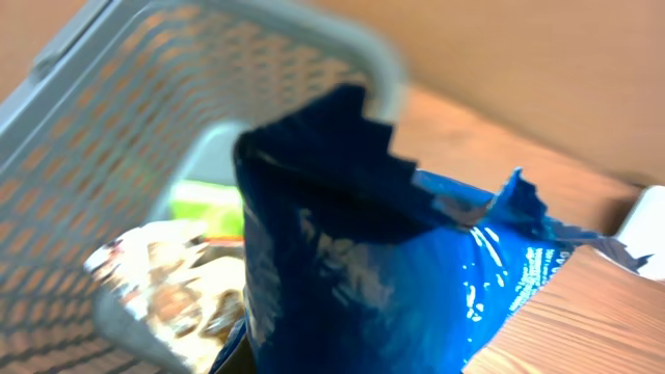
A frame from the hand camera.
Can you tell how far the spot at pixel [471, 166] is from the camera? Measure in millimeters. 617 mm
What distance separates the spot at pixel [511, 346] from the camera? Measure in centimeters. 51.4 cm
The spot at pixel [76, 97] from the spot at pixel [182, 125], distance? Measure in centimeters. 17.3 cm
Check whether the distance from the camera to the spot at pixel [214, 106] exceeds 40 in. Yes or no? No
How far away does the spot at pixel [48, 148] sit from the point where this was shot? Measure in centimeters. 32.8 cm
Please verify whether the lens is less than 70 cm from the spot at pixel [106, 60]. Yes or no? Yes
